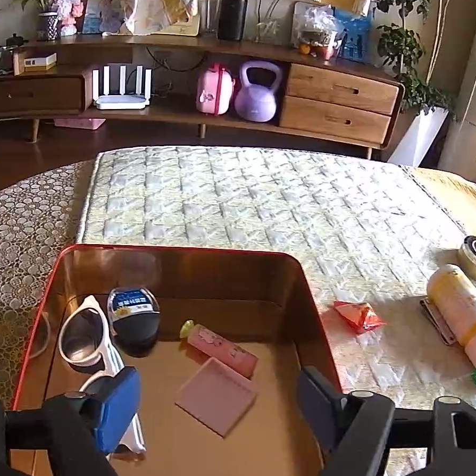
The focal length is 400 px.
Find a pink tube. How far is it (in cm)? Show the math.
Location: (224, 348)
Endpoints: (183, 328), (255, 369)
Size in pixels = √((255 − 183)² + (369 − 328)²) = 83 px
Physical size ≈ 6.0 cm
Distance = focal length × physical size / size in pixels = 400 × 6.0 / 83 = 28.9 cm
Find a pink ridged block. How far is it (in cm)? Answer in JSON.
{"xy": [217, 396], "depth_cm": 25.8}
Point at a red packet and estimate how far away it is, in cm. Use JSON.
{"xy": [357, 316], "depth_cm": 33.2}
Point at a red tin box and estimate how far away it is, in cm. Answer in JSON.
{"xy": [302, 289], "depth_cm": 28.9}
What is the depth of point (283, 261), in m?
0.306
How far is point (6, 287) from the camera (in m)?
0.332
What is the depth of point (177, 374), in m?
0.284
